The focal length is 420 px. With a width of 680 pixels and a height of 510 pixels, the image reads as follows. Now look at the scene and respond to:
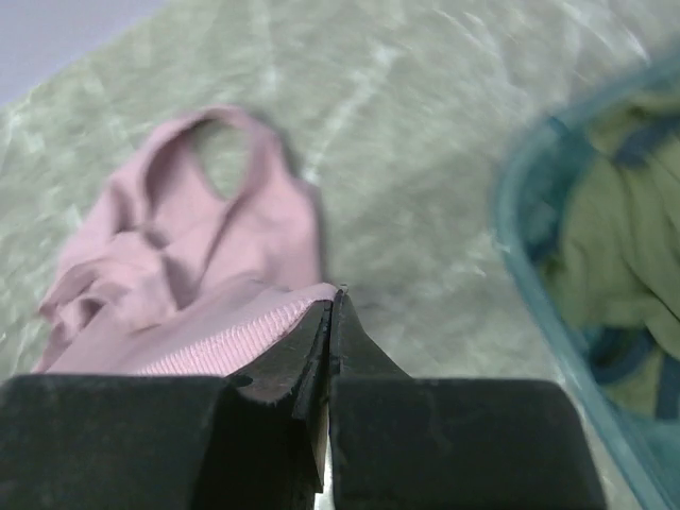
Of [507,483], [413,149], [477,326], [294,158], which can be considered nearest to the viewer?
[507,483]

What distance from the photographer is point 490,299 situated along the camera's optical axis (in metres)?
0.361

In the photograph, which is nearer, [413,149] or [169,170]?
[413,149]

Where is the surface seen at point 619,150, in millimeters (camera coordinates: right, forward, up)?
(179, 272, 68)

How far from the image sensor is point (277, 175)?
1.374 ft

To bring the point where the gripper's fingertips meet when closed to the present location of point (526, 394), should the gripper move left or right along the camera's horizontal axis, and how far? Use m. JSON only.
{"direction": "right", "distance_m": 0.019}

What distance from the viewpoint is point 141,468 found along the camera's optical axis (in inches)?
1.17

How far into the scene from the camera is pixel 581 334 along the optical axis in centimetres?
33.2

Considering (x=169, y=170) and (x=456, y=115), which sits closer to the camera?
(x=456, y=115)

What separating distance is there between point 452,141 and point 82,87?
0.432 metres

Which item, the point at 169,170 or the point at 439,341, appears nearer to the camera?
the point at 439,341

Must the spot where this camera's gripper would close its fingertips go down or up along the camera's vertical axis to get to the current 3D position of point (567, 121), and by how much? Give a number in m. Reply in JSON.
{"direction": "up", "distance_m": 0.108}

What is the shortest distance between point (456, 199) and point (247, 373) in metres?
0.326

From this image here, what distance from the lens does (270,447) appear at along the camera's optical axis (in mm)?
53

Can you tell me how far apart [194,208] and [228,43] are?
0.602 ft

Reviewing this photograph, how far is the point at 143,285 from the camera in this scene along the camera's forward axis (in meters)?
0.416

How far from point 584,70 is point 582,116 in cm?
11.4

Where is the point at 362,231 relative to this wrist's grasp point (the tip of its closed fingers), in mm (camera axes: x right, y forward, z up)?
(19, 244, 39)

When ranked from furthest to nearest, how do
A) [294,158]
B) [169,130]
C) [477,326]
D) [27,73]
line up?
[27,73] > [169,130] > [294,158] > [477,326]

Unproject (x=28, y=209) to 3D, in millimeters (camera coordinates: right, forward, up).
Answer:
(-378, 488, 51)

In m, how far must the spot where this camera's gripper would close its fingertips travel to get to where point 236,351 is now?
0.070

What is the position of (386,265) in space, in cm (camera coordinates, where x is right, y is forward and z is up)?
(3.5, 38.5, -1.1)

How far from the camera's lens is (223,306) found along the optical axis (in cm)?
38.9

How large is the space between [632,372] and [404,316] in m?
0.181

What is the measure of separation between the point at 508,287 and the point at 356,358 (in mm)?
303

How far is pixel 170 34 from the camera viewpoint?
466mm

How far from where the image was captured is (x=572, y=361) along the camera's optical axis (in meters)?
0.264
